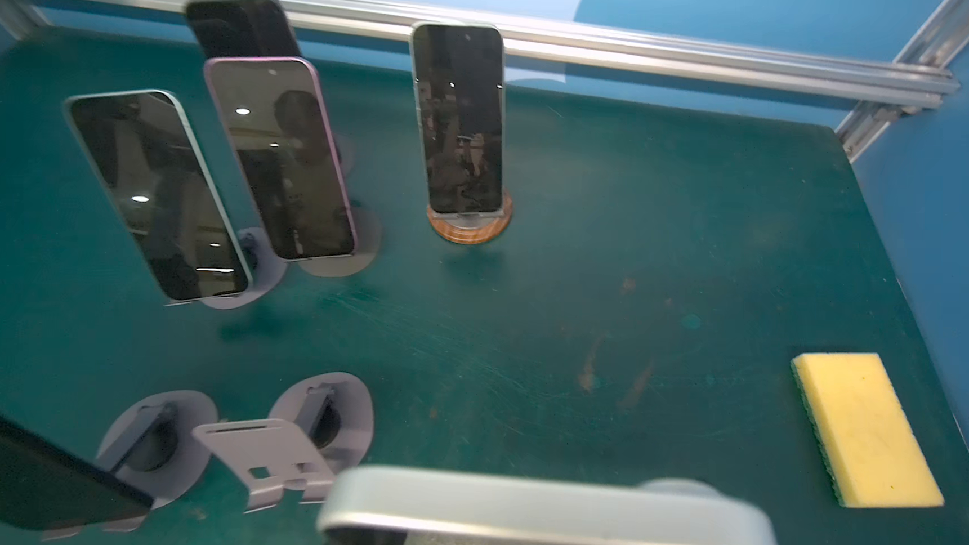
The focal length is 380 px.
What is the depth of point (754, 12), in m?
0.440
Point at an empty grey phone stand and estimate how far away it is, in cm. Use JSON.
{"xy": [269, 451], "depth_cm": 24.0}
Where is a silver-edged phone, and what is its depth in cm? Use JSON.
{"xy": [549, 518], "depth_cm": 5.4}
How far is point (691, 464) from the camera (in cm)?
31.1
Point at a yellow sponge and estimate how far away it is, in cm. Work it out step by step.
Pixel: (865, 431)
Endpoints: (821, 452), (905, 415)
Apparent size = √((905 - 821)² + (452 - 415)²) = 92 px
Physical size ≈ 7.7 cm
Depth = focal length · physical size / apparent size = 380 · 7.7 / 92 = 31.8 cm
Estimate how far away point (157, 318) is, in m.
0.347
